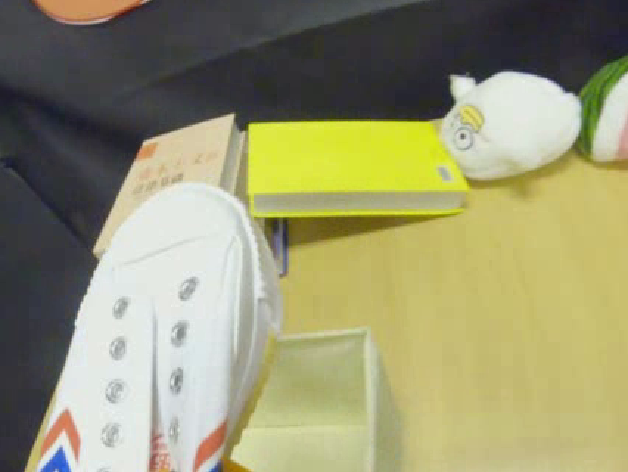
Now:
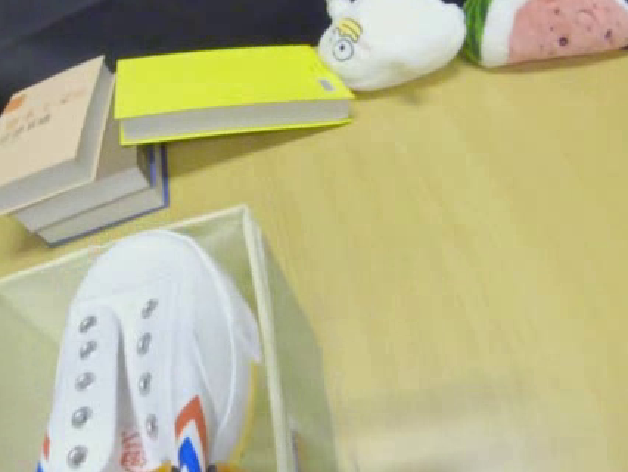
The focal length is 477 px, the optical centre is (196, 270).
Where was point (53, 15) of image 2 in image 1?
[187, 64]
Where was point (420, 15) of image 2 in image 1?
[539, 106]
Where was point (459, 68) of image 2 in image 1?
[570, 161]
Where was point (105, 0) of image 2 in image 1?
[236, 53]
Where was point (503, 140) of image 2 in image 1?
[596, 242]
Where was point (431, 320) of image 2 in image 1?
[499, 416]
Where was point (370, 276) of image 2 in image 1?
[457, 369]
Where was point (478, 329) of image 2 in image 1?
[536, 428]
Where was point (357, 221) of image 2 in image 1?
[455, 315]
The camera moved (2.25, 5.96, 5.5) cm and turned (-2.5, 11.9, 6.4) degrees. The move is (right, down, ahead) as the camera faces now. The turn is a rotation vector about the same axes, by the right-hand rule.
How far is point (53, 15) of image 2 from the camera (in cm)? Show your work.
Same point in image 1: (187, 64)
Lens distortion: too large to triangulate
Depth by eye ≈ 67.5 cm
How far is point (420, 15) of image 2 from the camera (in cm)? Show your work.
Same point in image 1: (539, 106)
Lens distortion: too large to triangulate
Depth by eye ≈ 43.9 cm
